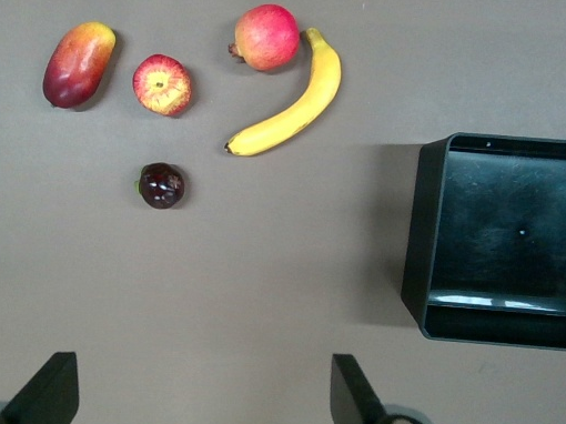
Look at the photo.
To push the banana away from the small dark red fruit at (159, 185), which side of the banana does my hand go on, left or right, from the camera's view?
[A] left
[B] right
A
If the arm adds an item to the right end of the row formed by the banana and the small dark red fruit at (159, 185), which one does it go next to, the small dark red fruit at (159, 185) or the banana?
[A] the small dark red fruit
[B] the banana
B
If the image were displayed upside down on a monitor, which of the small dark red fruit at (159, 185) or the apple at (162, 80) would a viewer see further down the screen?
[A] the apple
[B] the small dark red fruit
A
